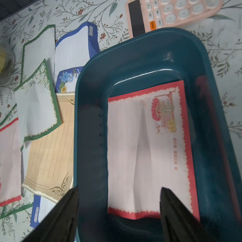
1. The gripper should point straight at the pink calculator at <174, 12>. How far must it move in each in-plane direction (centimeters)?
right 8.4cm, then up 13.3cm
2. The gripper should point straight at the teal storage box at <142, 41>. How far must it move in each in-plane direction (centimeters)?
right 2.6cm, then up 9.3cm
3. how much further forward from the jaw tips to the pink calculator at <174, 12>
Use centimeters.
20.3cm
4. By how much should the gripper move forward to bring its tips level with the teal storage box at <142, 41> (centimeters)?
13.8cm
